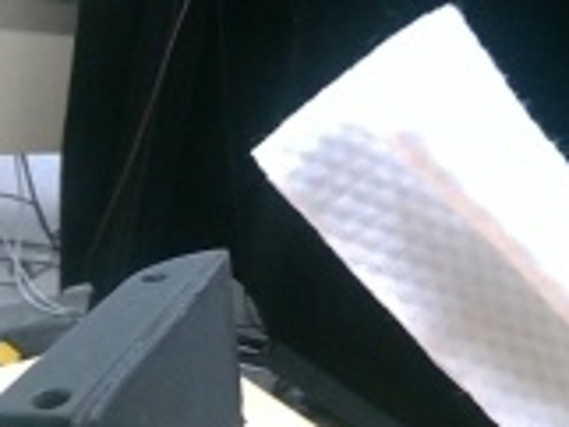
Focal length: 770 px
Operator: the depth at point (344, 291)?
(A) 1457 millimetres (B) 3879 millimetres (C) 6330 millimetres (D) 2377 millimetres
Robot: A
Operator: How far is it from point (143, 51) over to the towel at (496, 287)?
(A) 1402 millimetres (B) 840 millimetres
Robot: A
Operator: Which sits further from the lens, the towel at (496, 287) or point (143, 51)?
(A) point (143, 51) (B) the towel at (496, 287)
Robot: A
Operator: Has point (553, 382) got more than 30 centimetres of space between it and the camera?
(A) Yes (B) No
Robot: B
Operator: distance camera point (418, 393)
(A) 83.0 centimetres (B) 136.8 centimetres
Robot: B
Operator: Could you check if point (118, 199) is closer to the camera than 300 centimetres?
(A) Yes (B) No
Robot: A
